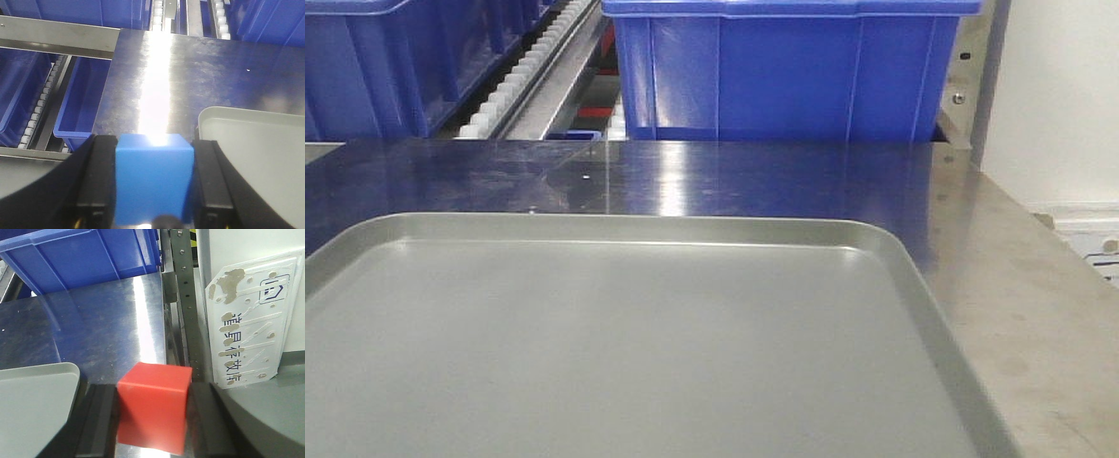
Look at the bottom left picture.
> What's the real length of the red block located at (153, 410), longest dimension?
43 mm
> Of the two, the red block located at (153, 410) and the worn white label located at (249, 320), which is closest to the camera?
the red block
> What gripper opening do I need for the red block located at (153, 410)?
31 mm
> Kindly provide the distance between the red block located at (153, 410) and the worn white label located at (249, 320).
806 mm
